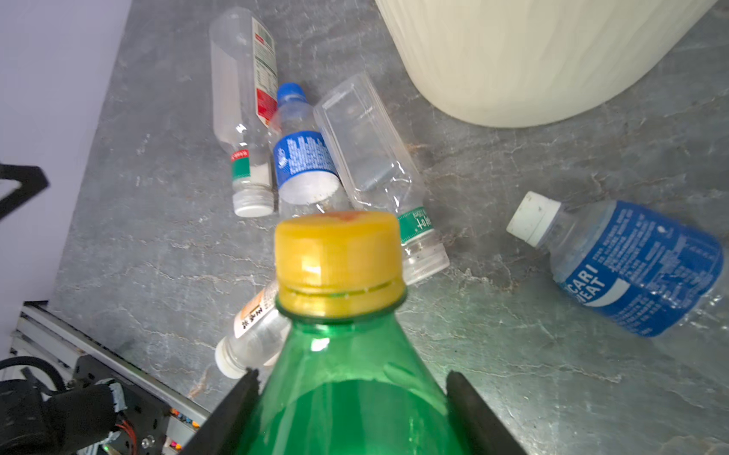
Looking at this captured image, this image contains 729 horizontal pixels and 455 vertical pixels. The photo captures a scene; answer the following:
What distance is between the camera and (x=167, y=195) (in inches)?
15.67

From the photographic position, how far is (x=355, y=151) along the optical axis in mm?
231

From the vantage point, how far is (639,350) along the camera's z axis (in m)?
0.199

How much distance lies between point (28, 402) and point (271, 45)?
1.400 feet

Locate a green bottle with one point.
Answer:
(349, 413)

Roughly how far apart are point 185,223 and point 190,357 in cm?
15.9

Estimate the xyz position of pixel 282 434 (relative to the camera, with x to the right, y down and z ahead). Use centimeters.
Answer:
(-1.9, 4.4, 6.5)

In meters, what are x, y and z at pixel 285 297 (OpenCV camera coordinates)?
(-0.020, 0.017, 0.073)

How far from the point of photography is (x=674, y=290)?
15.1 cm

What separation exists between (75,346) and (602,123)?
688 mm

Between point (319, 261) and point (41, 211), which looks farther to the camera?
point (41, 211)

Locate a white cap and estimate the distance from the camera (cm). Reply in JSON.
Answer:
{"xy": [534, 219], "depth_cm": 19.2}

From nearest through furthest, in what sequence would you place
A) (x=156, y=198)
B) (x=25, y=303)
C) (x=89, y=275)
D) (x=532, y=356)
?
(x=532, y=356)
(x=156, y=198)
(x=89, y=275)
(x=25, y=303)

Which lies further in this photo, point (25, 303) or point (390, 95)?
point (25, 303)

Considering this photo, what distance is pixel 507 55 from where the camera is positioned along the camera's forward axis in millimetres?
163

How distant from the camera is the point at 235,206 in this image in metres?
0.288

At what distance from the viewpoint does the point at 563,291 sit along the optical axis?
219mm

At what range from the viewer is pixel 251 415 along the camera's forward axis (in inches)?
3.25

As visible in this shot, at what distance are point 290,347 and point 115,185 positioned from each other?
1.797 feet
